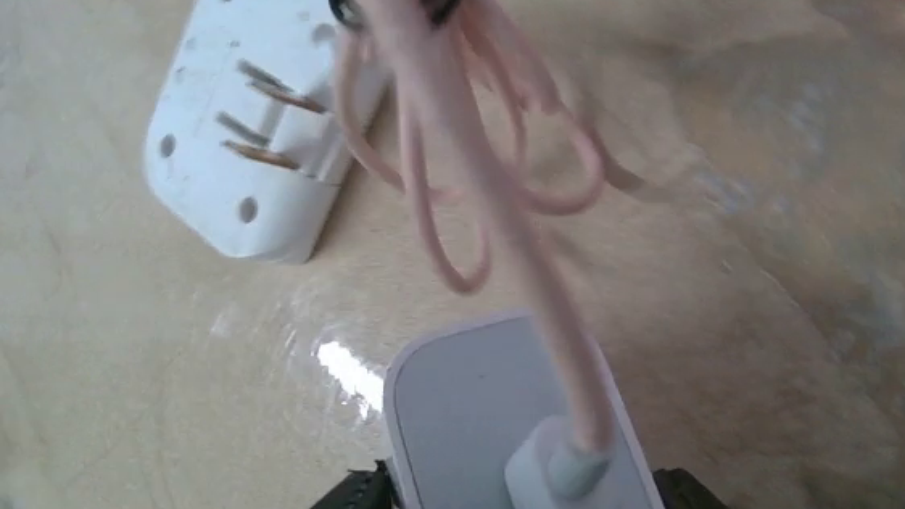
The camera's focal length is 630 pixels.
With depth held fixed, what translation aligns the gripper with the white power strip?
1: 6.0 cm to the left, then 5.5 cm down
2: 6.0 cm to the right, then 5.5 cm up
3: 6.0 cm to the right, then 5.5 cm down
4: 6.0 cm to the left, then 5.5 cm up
4

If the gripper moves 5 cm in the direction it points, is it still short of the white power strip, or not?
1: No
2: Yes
2

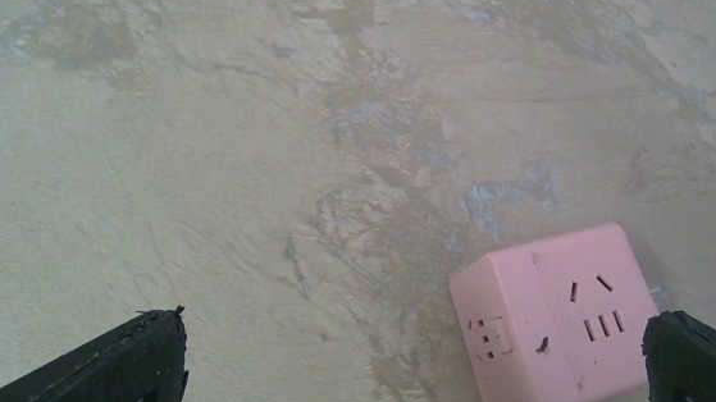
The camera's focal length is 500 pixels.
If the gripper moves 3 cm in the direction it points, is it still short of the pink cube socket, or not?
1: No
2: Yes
2

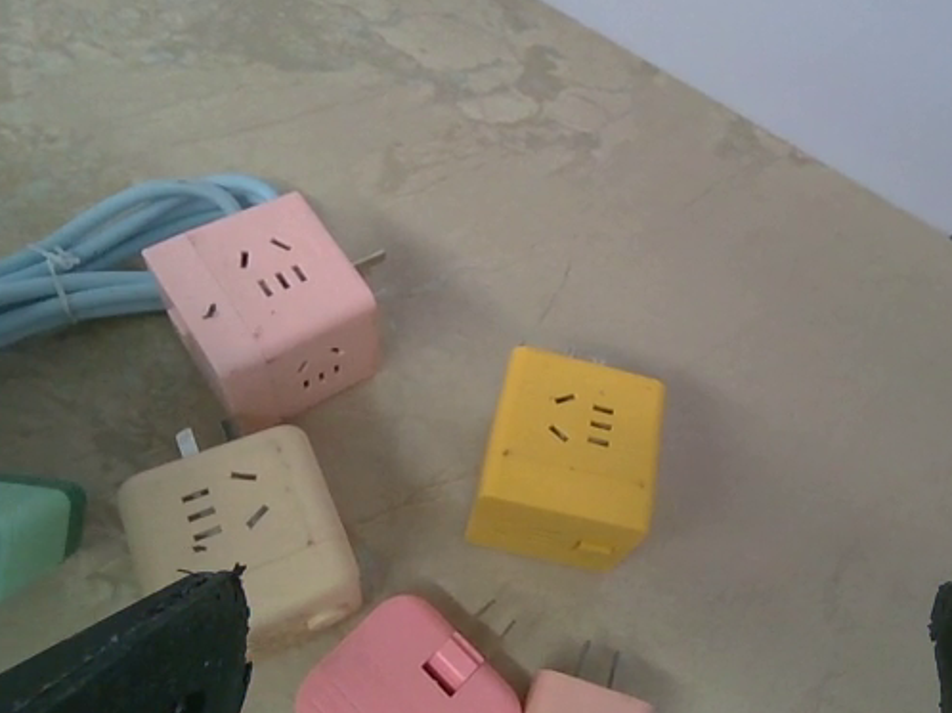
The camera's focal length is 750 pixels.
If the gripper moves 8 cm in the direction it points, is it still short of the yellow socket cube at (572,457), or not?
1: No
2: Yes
2

